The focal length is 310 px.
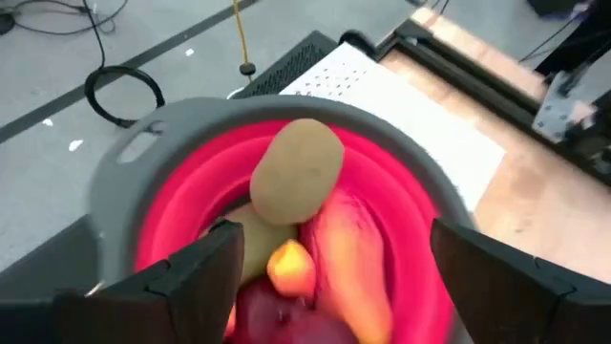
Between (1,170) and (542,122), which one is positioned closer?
(542,122)

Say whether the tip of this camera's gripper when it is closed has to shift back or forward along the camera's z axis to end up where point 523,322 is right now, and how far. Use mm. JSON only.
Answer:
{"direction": "back", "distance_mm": 43}

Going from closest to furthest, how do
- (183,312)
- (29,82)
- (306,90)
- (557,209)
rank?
(183,312) → (306,90) → (557,209) → (29,82)

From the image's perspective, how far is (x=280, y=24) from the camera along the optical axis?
1885 millimetres

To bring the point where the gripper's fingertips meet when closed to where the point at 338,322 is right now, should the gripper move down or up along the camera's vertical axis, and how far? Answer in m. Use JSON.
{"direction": "down", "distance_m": 0.057}

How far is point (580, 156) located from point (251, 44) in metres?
1.64

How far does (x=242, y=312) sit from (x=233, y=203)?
7.9cm

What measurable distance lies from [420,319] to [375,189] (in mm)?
90

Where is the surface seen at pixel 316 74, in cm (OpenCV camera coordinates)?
(0.9, -11.2, 34.1)

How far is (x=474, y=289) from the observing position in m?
0.08

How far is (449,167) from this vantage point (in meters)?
0.31

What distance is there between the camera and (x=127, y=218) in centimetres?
15.6

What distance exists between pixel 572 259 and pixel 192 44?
182.2 centimetres

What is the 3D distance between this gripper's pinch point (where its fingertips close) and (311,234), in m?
0.09

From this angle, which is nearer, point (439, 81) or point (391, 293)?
point (391, 293)

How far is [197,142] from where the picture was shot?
0.623 ft

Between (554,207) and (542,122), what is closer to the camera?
(554,207)

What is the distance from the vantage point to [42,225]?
112.4 cm

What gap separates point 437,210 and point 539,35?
291.1 centimetres

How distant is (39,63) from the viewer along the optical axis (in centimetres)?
147.0

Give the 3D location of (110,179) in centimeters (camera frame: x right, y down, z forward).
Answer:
(-10.5, 0.2, 16.2)

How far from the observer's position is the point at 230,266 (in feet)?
0.30

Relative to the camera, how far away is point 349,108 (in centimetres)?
21.5

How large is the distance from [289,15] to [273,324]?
6.819ft

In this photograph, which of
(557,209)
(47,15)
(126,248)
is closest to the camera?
(126,248)

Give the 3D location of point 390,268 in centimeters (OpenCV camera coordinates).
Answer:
(6.0, 6.7, 22.2)

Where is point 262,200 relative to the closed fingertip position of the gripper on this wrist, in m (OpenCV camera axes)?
(-0.037, -0.004, 0.074)
